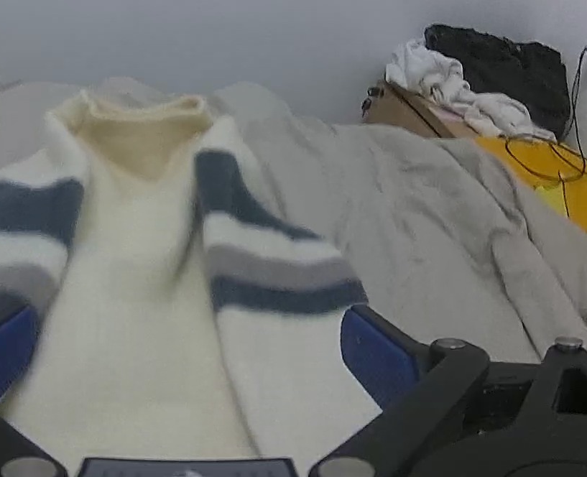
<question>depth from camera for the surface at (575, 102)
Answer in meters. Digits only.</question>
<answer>1.218</answer>
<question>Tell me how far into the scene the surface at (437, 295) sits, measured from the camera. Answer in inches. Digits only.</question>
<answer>25.2</answer>
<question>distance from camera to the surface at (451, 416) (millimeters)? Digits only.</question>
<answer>82</answer>
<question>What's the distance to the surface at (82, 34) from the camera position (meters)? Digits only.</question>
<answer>1.140</answer>
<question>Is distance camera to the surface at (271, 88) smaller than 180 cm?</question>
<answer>yep</answer>
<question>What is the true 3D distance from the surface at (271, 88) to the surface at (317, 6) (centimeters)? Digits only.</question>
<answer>23.8</answer>
